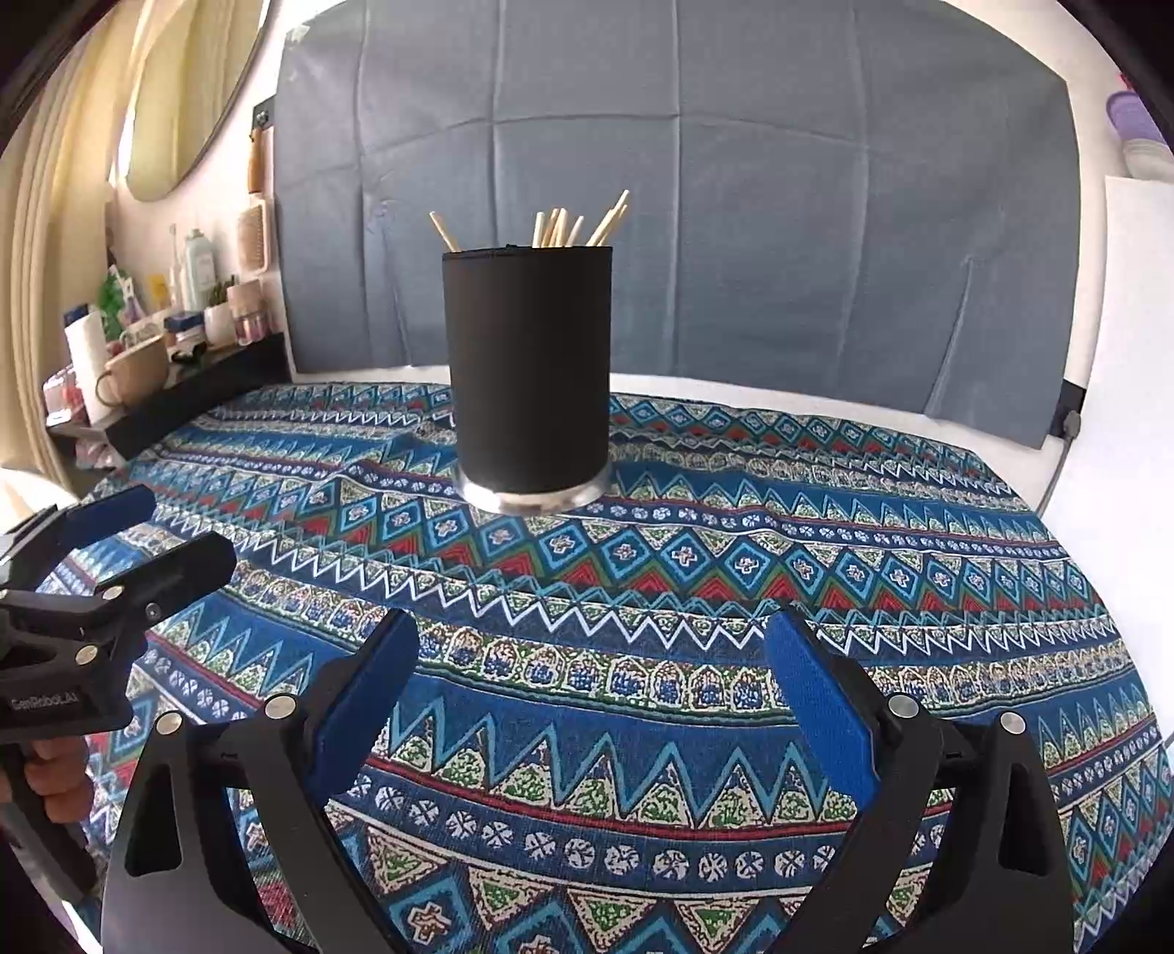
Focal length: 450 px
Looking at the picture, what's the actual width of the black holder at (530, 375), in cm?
10.0 centimetres wide.
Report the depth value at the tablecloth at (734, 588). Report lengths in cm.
I'd estimate 23.5 centimetres.
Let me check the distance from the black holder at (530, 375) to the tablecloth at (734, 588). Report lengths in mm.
About 166 millimetres.
